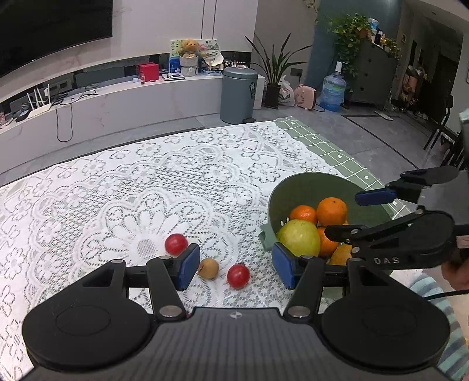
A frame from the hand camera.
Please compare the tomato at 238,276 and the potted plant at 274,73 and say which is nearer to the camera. The tomato.
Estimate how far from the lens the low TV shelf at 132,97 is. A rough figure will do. Roughly 126 centimetres.
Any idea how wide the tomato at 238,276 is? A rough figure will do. Roughly 3 centimetres.
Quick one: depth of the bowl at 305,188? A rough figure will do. Roughly 33 centimetres.
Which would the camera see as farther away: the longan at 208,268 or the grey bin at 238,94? The grey bin.
